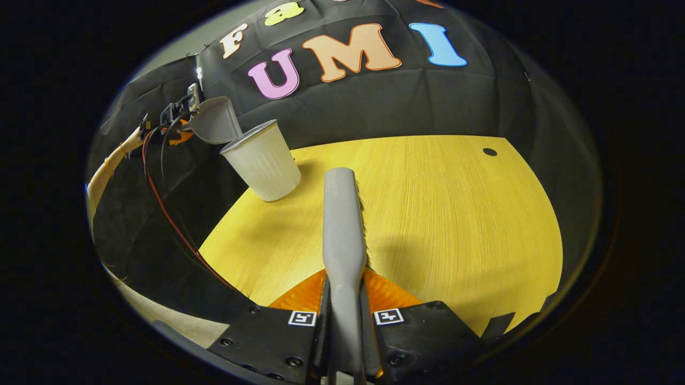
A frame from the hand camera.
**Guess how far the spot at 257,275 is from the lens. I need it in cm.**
32.0

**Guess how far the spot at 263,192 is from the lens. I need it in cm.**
51.3

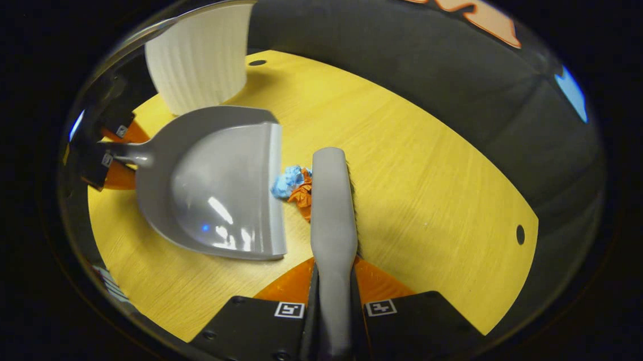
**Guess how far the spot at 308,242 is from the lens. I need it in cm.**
18.0

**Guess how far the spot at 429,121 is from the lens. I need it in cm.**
33.5

